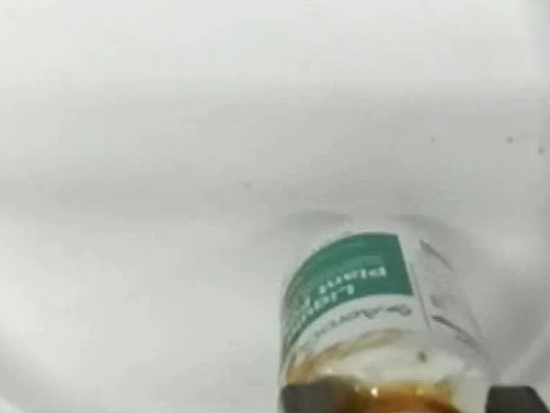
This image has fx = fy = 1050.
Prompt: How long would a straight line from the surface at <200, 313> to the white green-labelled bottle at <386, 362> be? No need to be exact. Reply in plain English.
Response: The 3D distance between the surface at <200, 313> and the white green-labelled bottle at <386, 362> comes to 0.11 metres.

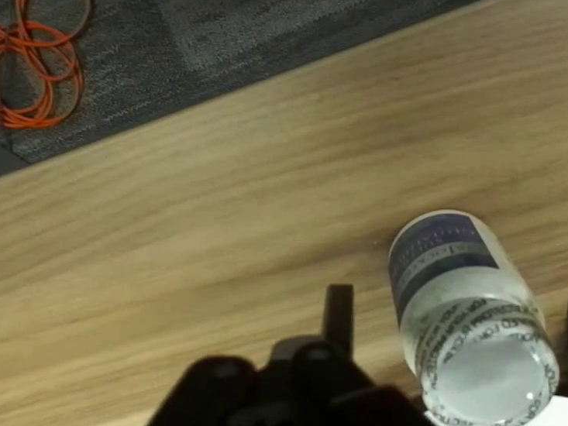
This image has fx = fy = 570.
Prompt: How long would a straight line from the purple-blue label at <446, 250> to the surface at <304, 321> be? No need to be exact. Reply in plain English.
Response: The 3D distance between the purple-blue label at <446, 250> and the surface at <304, 321> comes to 0.08 metres.

